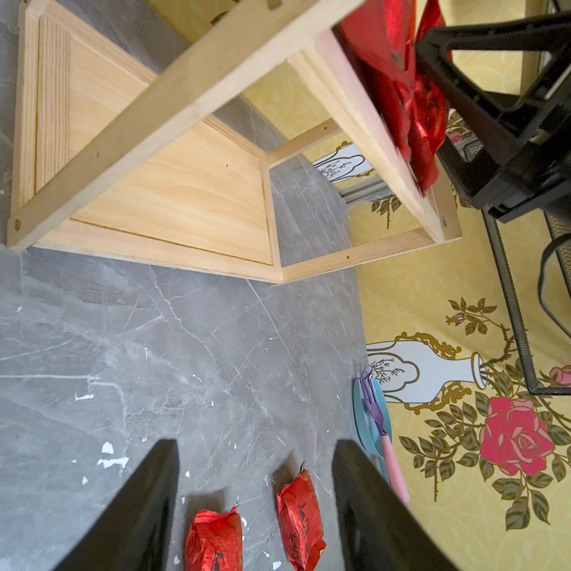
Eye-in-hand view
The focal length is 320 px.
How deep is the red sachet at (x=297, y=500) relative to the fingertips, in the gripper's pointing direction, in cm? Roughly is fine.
15 centimeters.

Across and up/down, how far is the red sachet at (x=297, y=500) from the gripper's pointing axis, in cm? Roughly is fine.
You'd move 5 centimeters to the right and 28 centimeters down.

